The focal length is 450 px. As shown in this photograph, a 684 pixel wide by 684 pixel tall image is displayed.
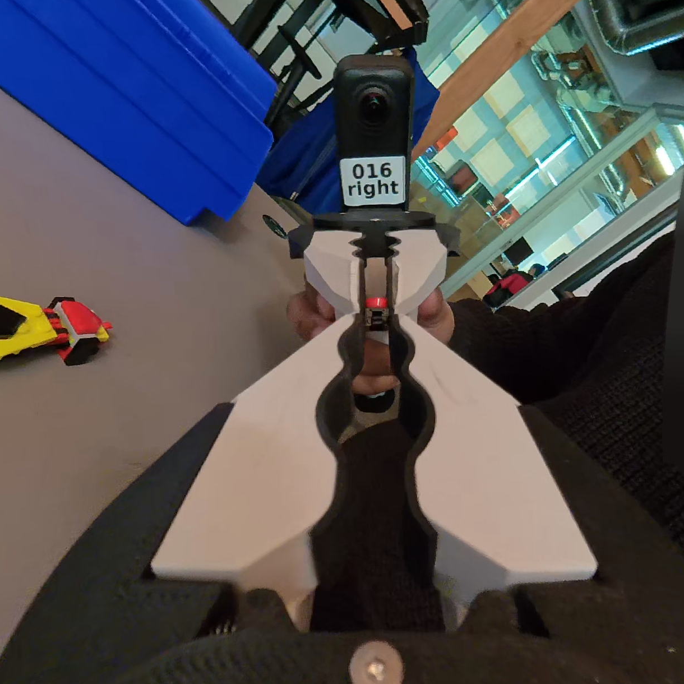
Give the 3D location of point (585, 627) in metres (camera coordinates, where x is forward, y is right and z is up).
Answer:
(0.053, 0.031, -0.037)

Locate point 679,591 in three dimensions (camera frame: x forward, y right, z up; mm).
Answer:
(56, 46, -34)

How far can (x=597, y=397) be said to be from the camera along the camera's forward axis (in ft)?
0.760

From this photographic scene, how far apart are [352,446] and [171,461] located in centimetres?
21.8

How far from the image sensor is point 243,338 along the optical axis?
0.326 metres

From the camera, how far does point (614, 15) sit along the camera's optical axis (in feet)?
10.450

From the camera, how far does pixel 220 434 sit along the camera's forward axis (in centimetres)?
8.9

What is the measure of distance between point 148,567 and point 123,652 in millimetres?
11

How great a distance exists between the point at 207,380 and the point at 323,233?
109mm

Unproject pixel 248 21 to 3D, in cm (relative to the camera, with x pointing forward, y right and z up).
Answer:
(141.9, -26.7, 94.1)

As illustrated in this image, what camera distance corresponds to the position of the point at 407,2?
4.486 feet

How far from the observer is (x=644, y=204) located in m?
2.721

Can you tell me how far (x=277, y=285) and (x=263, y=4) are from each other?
134.5cm

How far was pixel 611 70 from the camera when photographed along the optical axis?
365.2 cm

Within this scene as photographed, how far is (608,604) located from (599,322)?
0.334m

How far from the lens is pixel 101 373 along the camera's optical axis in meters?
0.219

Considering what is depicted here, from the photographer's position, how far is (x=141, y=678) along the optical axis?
0.050m
